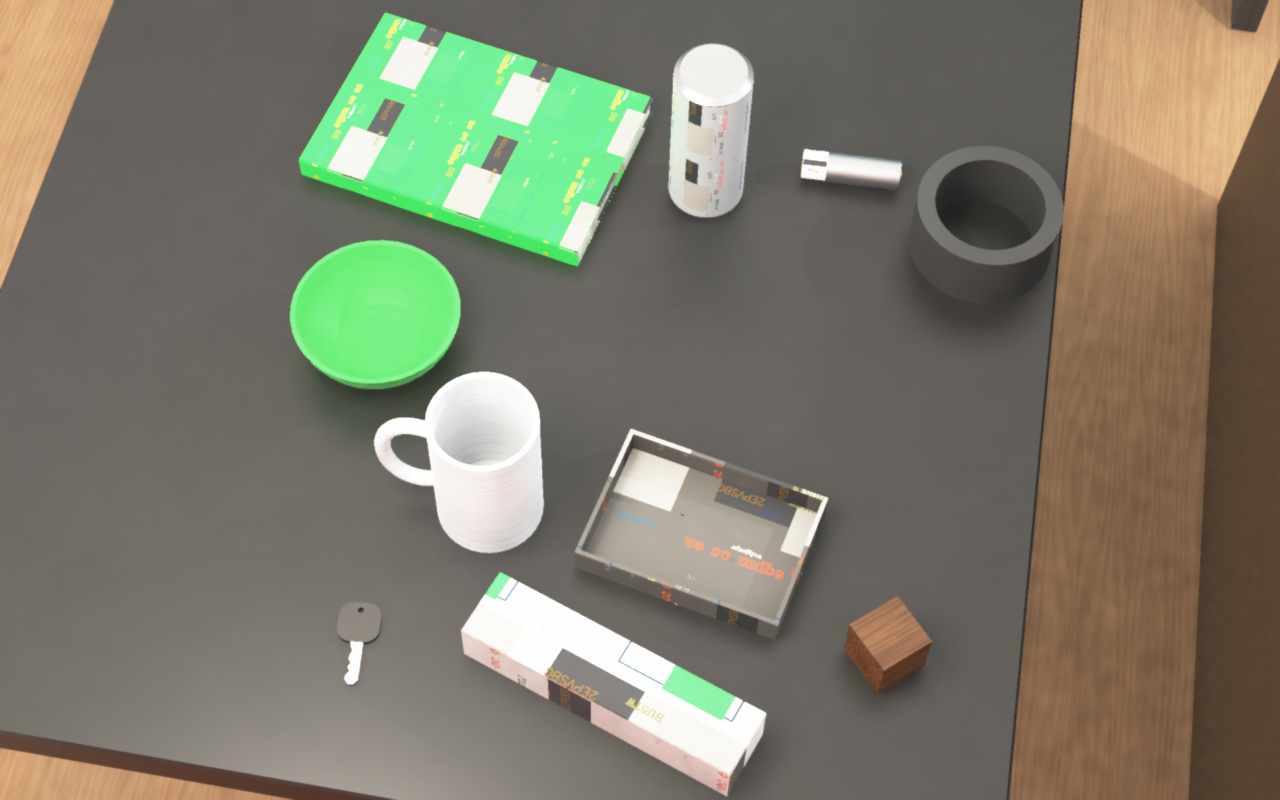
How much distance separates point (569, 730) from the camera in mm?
1324

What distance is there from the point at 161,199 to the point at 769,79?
450mm

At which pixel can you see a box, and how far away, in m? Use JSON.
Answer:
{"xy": [613, 683], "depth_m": 1.300}

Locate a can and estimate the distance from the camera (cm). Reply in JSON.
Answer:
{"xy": [709, 129], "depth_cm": 142.9}

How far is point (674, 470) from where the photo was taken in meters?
1.414

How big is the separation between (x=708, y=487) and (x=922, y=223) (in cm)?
23.8

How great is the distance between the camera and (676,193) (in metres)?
1.510

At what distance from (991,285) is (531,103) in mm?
356

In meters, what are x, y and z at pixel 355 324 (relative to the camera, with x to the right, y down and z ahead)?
(-0.194, -0.052, 1.467)

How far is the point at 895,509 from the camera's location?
1405mm

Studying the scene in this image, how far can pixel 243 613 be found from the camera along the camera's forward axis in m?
1.360

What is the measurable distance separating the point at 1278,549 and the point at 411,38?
87.2 cm

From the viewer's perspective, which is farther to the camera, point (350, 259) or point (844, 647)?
point (350, 259)

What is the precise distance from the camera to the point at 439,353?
4.630ft

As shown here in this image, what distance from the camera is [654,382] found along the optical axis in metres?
1.452

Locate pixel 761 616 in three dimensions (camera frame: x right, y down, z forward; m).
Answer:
(0.076, 0.135, 1.341)

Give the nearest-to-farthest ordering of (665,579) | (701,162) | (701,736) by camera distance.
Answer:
(701,736) < (665,579) < (701,162)

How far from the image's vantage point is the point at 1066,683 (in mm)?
2132
